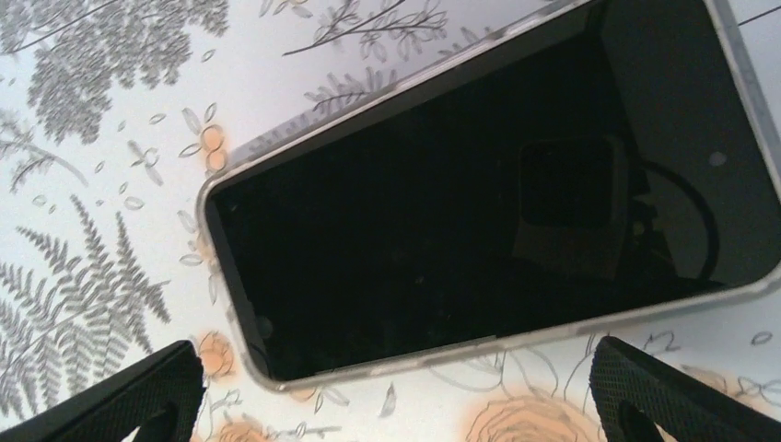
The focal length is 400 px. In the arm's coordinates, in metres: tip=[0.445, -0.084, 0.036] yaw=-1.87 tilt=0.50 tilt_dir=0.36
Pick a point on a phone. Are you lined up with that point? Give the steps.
Phone: at (508, 209)
Where the gripper would land: (423, 338)
Gap right in the image ≈ 0.023 m
Gap up in the image ≈ 0.036 m
Image right, in the arm's axes = (cos(yaw), sin(yaw)) = (cos(-1.87), sin(-1.87)) = (-0.295, -0.956)
Image up, in the arm's axes = (-sin(yaw), cos(yaw)) = (0.956, -0.295)
Move = gap right × image right + gap up × image up = 0.023 × (-0.295, -0.956) + 0.036 × (0.956, -0.295) = (0.028, -0.033) m
Target = tip + move = (0.445, -0.084) + (0.028, -0.033) = (0.473, -0.117) m
Distance to move = √(0.028² + (-0.033)²) = 0.043 m
Lined up (within 0.02 m)? 0.043 ≥ 0.02, so no
